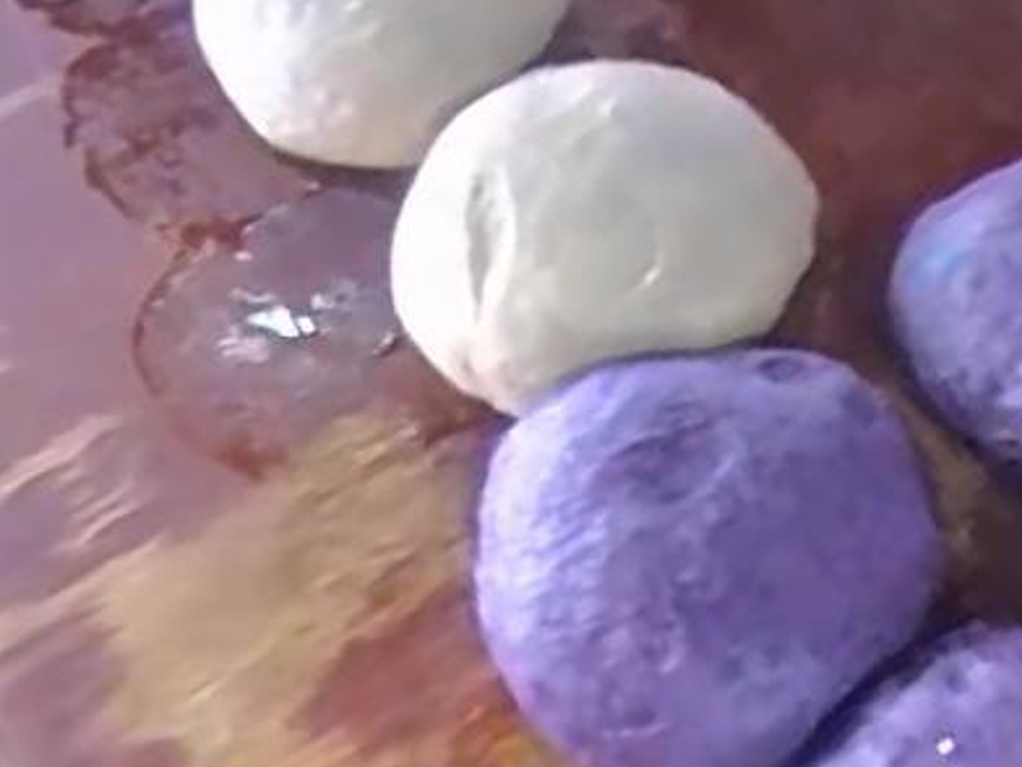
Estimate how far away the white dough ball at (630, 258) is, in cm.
61.9
